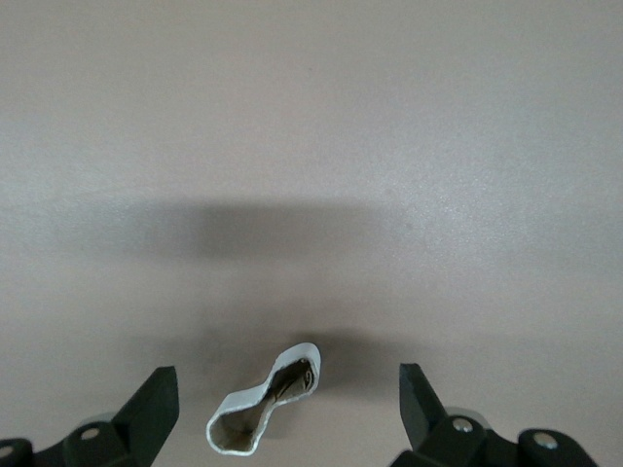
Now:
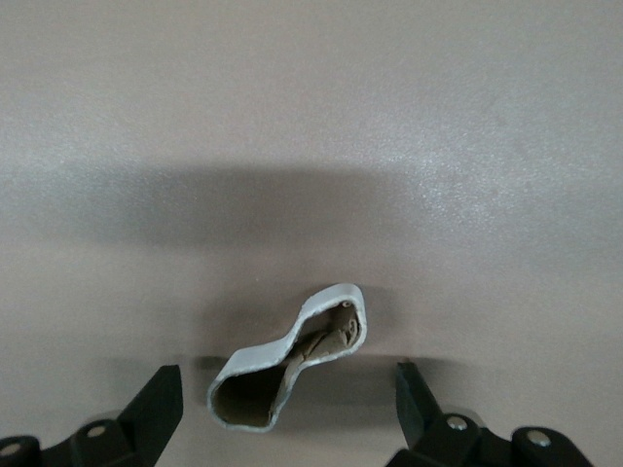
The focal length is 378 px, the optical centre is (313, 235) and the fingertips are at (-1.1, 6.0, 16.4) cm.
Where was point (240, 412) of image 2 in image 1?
[231, 440]
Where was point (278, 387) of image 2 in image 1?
[258, 421]
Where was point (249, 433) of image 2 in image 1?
[237, 457]
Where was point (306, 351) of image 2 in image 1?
[277, 394]
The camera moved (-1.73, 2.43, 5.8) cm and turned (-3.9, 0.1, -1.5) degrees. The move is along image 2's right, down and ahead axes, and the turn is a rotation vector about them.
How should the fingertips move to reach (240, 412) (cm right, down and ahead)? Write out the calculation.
Match in image 1: (231, 440)
Lens distortion: small
With the camera's turn undone = (231, 440) rotated by (3.9, -0.1, 1.5) degrees = (228, 406)
Parallax in x = 228 - 240 = -12 px
Pixels from centre = 228 - 313 = -85 px
Depth = (focal length × move right - pixels from centre × move ahead) / parallax = (378 × (-1.73) - (-85) × 5.8) / (-12) = (-653.94 - (-493)) / (-12) = -160.94 / (-12) = 13.4 cm
Right of the camera = (x - centre x) × depth / focal length = (240 - 313) × 13.4 / 378 = -2.6 cm
Down from the camera = (y - centre y) × depth / focal length = (412 - 235) × 13.4 / 378 = 6.3 cm
Offset = (right, down, depth) - fingertips = (-2.6, 6.3, 13.4) - (-1.1, 6.0, 16.4) = (-1.5, 0.3, -3.0) cm
Between the fingers? maybe
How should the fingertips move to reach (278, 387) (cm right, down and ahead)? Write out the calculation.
Match in image 1: (258, 421)
Lens distortion: small, but the point shifts too little to triangulate reliably
Depth ≈ 14.5 cm
Right of the camera = (x - centre x) × depth / focal length = (278 - 313) × 14.5 / 378 = -1.3 cm
Down from the camera = (y - centre y) × depth / focal length = (387 - 235) × 14.5 / 378 = 5.8 cm
Offset = (right, down, depth) - fingertips = (-1.3, 5.8, 14.5) - (-1.1, 6.0, 16.4) = (-0.2, -0.2, -1.9) cm
Between the fingers? yes
